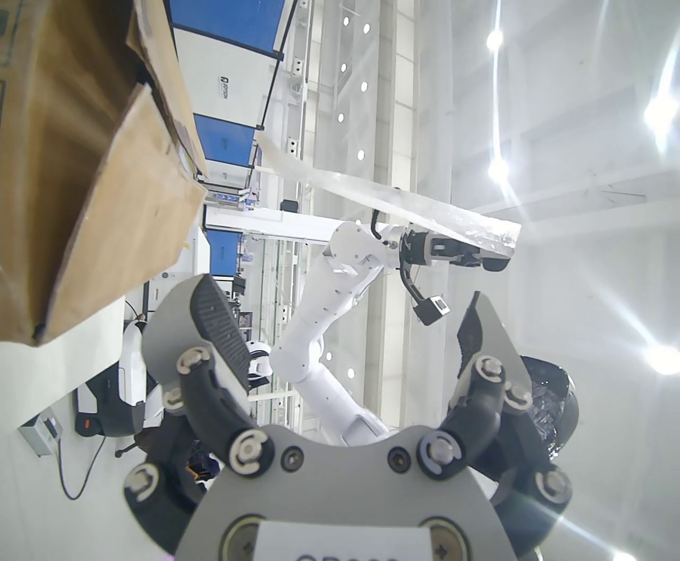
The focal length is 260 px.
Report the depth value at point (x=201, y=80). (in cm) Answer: around 277.8 centimeters
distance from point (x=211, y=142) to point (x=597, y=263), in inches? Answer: around 231.0 inches
